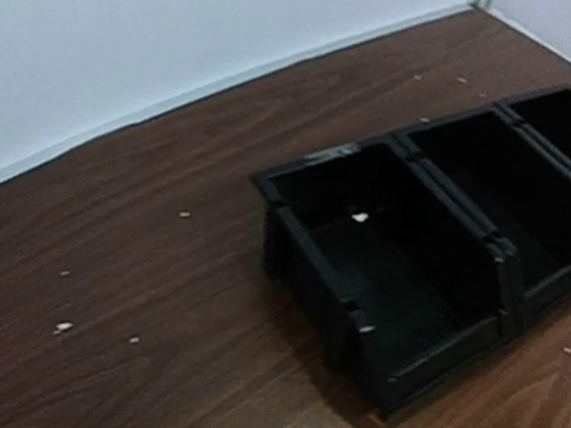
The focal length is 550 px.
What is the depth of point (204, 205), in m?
0.448
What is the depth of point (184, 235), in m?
0.423
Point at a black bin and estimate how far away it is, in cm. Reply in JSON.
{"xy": [404, 287], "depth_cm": 42.2}
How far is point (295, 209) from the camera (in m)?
0.412
